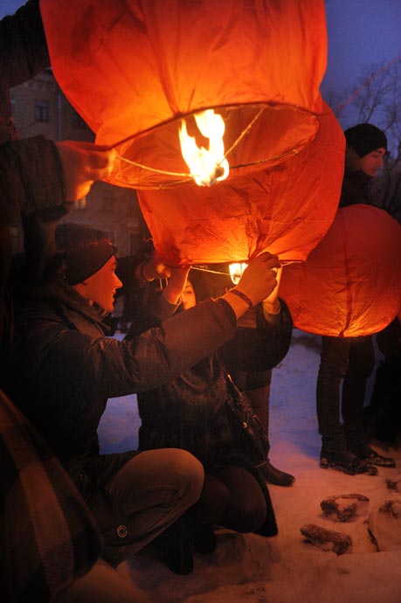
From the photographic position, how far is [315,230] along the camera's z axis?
2014 mm

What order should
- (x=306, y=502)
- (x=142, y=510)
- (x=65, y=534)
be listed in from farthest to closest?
1. (x=306, y=502)
2. (x=142, y=510)
3. (x=65, y=534)

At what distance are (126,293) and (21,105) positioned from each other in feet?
61.6

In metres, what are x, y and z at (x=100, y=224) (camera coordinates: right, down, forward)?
(-4.12, -3.20, 19.36)

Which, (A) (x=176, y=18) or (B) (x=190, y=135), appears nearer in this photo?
(A) (x=176, y=18)

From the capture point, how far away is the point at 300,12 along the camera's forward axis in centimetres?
132

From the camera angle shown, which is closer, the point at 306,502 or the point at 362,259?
the point at 362,259

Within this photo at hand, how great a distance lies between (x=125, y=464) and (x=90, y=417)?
1.33ft

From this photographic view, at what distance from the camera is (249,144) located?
190 cm

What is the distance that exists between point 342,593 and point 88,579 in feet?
4.10

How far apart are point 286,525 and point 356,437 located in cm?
120

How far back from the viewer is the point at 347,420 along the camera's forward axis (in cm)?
368

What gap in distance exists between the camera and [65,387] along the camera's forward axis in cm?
160

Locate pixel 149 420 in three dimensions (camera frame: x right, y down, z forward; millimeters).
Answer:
(-277, 653, 2564)

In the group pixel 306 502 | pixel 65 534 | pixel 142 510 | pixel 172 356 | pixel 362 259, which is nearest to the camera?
pixel 65 534

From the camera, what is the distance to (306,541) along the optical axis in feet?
8.29

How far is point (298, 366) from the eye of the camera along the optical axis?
740 centimetres

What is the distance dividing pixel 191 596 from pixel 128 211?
15076mm

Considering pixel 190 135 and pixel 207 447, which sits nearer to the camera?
pixel 190 135

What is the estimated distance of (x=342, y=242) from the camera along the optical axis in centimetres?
251

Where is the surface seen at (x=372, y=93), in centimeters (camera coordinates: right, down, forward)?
(626, -758, 1703)

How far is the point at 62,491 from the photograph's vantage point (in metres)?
1.16

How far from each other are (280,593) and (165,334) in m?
1.36
